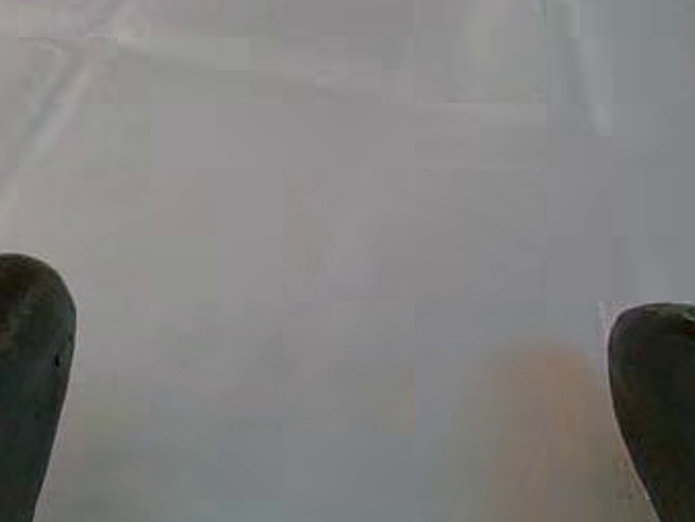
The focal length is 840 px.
Question: Say which is more distant from the camera: the spot at (172,357) or the spot at (368,207).
Answer: the spot at (368,207)

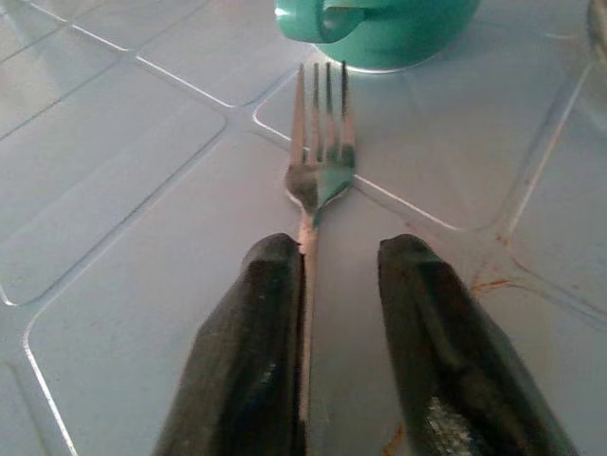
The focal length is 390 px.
Question: Say which is more distant from the camera: the spot at (41,192) or the spot at (237,64).
Answer: the spot at (237,64)

